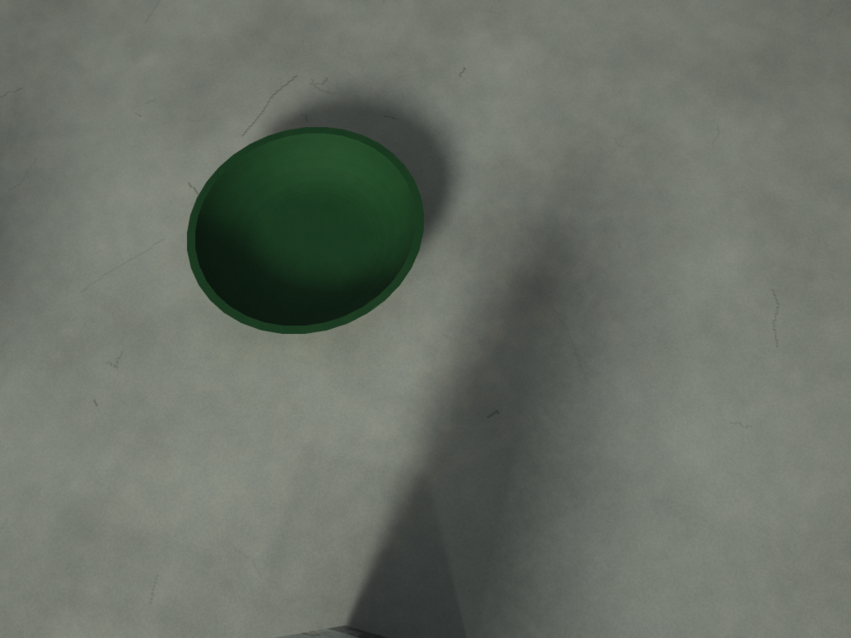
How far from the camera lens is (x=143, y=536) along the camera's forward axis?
222 mm

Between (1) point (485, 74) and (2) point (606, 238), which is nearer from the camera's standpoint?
(2) point (606, 238)

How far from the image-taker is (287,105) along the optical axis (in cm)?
28.9

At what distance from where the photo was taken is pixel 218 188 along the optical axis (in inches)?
10.01

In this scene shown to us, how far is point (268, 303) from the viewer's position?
245 millimetres

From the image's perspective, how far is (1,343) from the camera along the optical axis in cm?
25.2

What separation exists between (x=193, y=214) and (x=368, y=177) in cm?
6.7

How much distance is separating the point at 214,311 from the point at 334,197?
0.208 ft

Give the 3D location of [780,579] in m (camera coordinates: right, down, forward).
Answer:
(0.109, 0.080, 0.208)

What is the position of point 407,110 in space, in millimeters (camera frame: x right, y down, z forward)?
(-8, -88, 285)

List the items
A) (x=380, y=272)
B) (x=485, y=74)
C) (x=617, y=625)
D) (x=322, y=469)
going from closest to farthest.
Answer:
(x=617, y=625) < (x=322, y=469) < (x=380, y=272) < (x=485, y=74)

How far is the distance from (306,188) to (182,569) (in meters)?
0.145

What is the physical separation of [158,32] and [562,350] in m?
0.233

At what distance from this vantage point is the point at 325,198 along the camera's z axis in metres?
0.265

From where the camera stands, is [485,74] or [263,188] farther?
[485,74]

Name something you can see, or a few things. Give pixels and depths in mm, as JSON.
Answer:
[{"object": "bowl", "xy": [305, 230], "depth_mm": 260}]

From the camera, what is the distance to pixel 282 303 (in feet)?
0.811

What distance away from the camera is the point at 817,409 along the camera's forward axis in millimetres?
228
